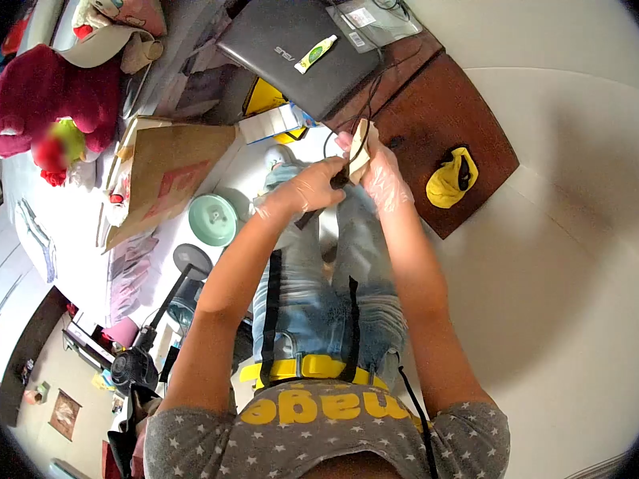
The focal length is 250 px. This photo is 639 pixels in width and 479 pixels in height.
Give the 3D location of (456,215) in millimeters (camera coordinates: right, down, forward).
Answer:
(420, -72, 665)

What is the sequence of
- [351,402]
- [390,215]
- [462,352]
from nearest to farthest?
[351,402]
[462,352]
[390,215]

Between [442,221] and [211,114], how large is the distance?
89.9cm

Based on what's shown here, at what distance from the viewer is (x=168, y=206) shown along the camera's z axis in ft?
3.199

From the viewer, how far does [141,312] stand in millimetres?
1828

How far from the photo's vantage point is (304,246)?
66.0cm

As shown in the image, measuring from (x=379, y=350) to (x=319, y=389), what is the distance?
22.5 centimetres

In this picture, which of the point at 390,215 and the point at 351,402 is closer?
the point at 351,402

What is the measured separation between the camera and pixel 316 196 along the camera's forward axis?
1.162ft

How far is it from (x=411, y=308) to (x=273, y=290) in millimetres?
314

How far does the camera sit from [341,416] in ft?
0.662

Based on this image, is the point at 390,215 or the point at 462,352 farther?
the point at 390,215

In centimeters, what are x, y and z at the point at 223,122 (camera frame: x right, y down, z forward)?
(-39.7, -47.5, 86.1)

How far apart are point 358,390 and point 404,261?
0.690 feet

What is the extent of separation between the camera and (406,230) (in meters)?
0.364

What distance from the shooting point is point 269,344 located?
445 millimetres

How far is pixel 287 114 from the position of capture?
954mm

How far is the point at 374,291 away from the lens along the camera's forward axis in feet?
1.853

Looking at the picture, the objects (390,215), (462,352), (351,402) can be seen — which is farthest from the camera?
(390,215)

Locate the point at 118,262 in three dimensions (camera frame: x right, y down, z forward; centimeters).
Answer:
(-117.4, 14.8, 106.8)

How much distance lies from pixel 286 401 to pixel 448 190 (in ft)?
2.013

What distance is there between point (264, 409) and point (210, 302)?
0.566 feet

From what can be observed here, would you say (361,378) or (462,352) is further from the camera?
(361,378)
